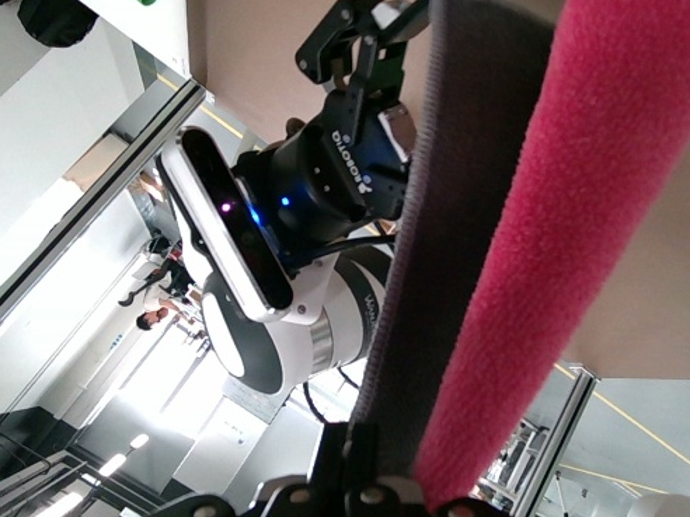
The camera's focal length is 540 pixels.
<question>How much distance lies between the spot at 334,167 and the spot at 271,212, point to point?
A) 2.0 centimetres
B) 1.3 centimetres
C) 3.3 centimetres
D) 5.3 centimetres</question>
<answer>D</answer>
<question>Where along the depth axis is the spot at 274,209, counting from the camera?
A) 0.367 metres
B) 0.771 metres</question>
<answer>A</answer>
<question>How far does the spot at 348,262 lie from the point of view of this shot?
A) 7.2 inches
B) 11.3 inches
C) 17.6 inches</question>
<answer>C</answer>
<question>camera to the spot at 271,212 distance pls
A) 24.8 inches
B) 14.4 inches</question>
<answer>B</answer>
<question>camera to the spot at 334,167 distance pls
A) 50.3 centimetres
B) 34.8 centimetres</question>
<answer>B</answer>
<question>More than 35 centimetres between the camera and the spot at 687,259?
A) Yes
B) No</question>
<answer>A</answer>
